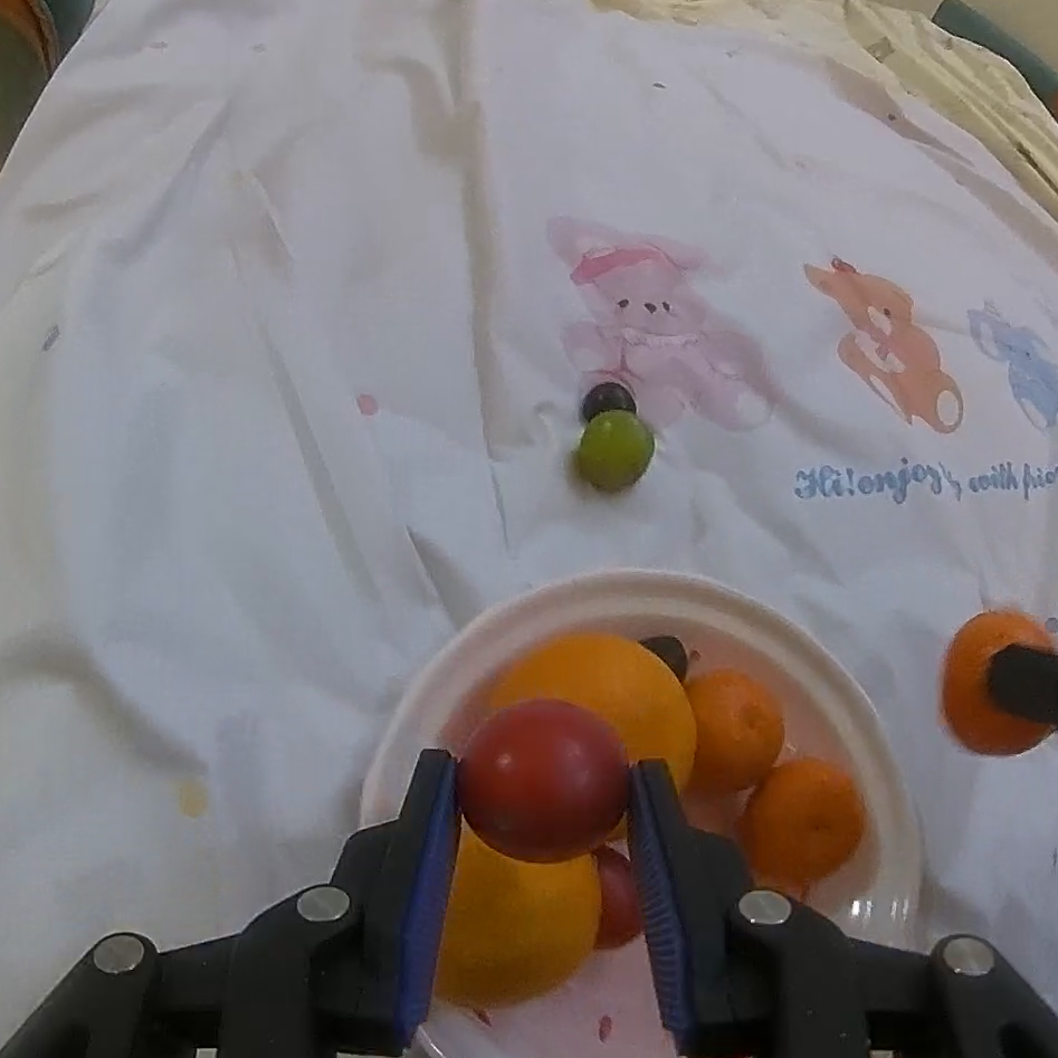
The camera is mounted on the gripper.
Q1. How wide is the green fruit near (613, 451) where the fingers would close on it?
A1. 34 mm

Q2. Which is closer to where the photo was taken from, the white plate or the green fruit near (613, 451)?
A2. the white plate

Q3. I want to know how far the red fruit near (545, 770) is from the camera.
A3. 111 mm

